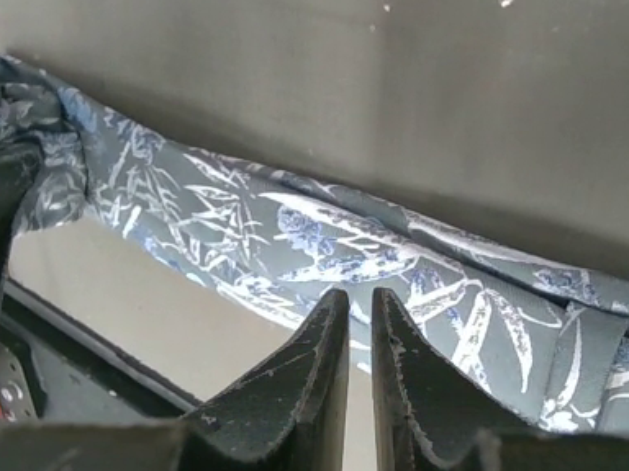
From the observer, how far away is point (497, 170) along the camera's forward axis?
0.148 meters

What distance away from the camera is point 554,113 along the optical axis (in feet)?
0.438

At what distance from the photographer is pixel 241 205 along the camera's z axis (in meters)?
0.197

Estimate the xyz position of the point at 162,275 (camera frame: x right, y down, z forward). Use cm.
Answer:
(-6.2, 1.6, 27.1)

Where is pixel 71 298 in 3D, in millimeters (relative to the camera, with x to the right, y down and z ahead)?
(-123, 32, 340)

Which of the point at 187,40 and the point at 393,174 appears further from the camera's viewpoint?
the point at 187,40

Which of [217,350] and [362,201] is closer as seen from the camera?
[362,201]

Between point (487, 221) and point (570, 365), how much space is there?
0.129 feet

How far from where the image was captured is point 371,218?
17.0 centimetres

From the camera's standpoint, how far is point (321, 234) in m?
0.180

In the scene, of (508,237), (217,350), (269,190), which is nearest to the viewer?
(508,237)

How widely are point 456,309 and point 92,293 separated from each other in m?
0.213

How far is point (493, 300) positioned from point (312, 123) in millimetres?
70

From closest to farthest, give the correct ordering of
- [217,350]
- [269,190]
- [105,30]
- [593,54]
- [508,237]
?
1. [593,54]
2. [508,237]
3. [269,190]
4. [105,30]
5. [217,350]

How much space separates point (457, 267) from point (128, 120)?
128 mm

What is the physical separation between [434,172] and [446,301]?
3.3cm

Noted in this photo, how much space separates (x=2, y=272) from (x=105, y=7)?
9.6cm

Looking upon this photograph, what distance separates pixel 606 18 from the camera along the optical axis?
118 millimetres

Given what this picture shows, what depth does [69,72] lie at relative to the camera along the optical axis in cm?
24.8

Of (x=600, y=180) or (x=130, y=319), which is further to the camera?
(x=130, y=319)

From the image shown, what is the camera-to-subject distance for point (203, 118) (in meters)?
0.209

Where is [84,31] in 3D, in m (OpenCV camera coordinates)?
(-0.080, -0.072, 0.230)

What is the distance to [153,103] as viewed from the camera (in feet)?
0.731
